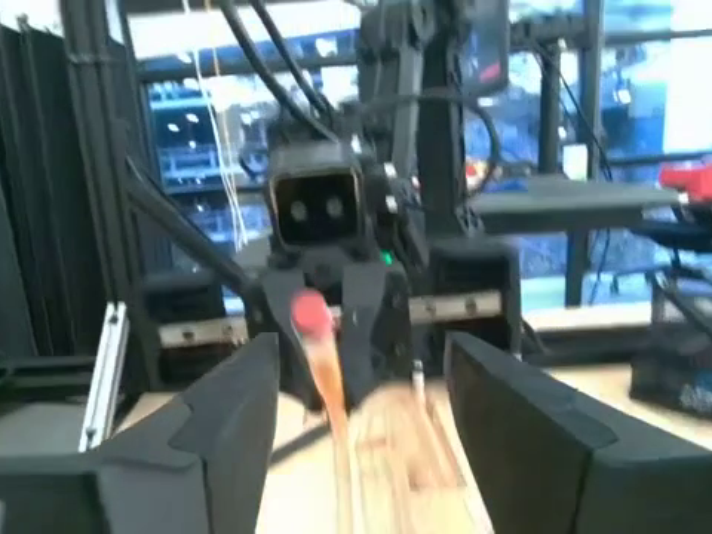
Between the spot at column 181, row 174 and the spot at column 361, row 273, the one that lies farther from the camera is the spot at column 181, row 174.
Of the spot at column 677, row 149 and the spot at column 200, row 288, the camera is farther from the spot at column 677, row 149.
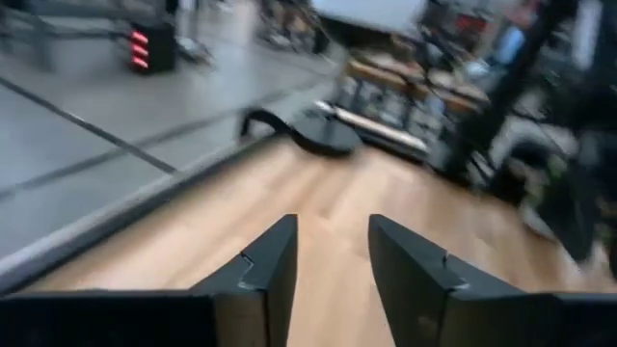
Between the spot at column 240, row 77 and the spot at column 167, row 27, the one that lies farther from the camera is the spot at column 240, row 77.
Of the spot at column 554, row 316 and the spot at column 219, row 112, the camera is farther from the spot at column 219, row 112.
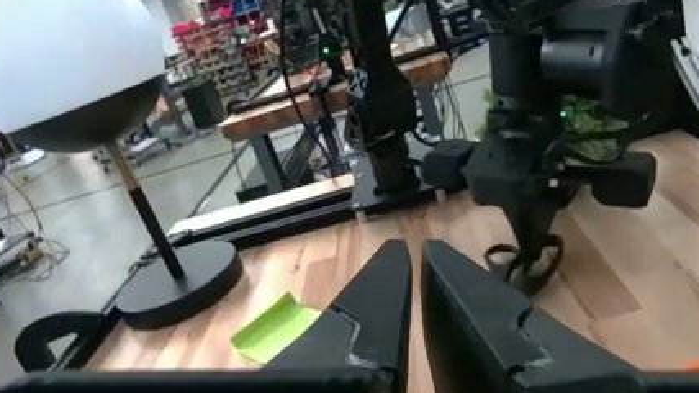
Between the spot at column 94, row 315 and the spot at column 180, row 225, the one that lies farther from the camera is the spot at column 180, row 225.
Of the spot at column 149, row 138 and the spot at column 691, row 313, the camera is farther from the spot at column 149, row 138.
